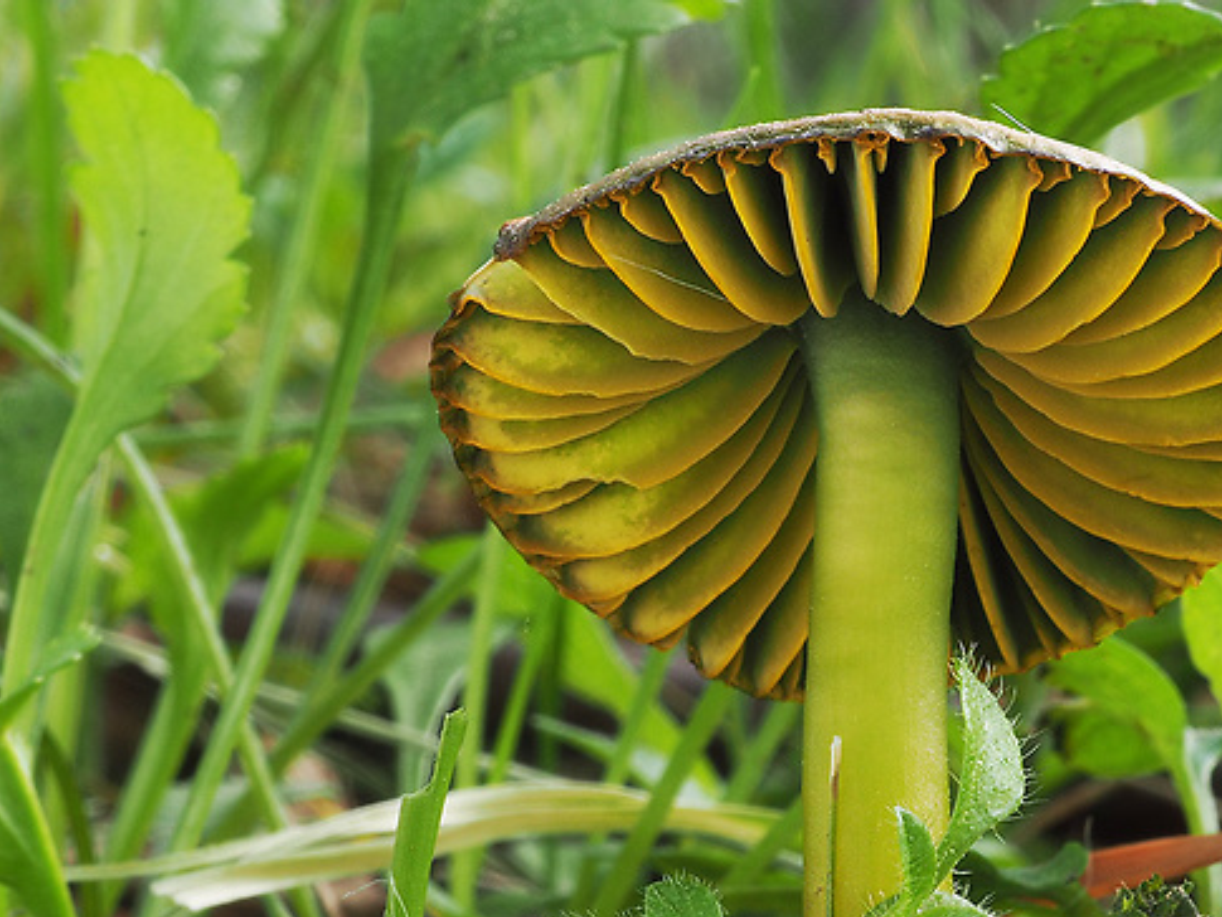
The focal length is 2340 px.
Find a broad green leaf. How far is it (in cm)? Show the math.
Position in the image: (149, 243)
Edges: (144, 419), (149, 71)
Span in the image = √((149 - 144)² + (419 - 71)²) = 348 px
True span ≈ 1.7 cm
Depth = focal length × true span / span in the image = 2340 × 1.7 / 348 = 11.4 cm
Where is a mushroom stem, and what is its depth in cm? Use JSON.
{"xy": [878, 648], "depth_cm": 10.0}
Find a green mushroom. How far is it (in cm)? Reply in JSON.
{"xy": [878, 437], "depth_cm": 10.1}
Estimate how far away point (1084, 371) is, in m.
0.10
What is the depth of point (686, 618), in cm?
11.3
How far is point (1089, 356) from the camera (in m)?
0.10
